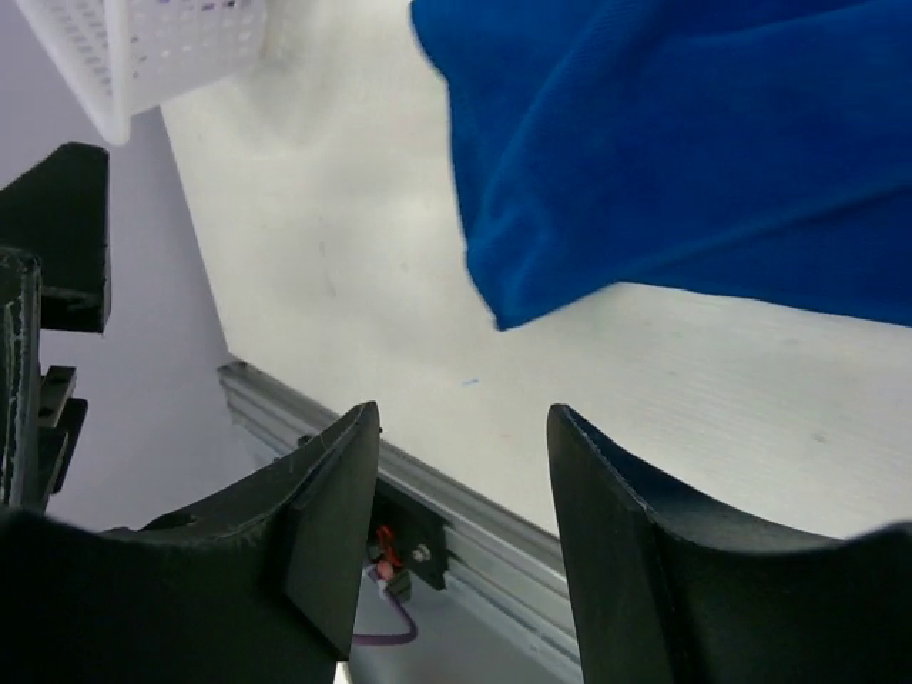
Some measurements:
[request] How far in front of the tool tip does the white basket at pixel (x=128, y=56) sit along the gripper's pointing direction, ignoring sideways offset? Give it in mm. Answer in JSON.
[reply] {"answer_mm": 205}
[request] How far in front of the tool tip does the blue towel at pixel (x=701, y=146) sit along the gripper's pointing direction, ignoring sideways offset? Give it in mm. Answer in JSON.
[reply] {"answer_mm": 89}
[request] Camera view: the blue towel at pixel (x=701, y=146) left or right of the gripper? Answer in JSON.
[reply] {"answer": "right"}
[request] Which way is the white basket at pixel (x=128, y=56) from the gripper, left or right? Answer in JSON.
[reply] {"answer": "left"}
